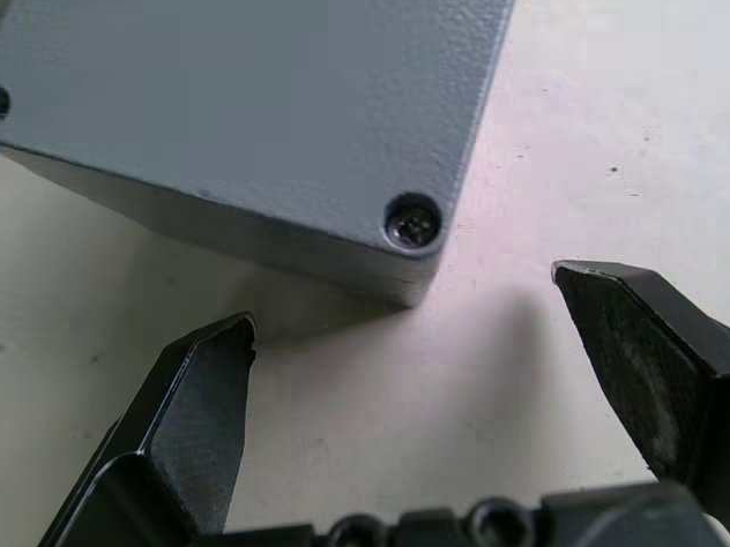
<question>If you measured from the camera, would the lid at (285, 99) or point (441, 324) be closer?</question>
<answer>the lid at (285, 99)</answer>
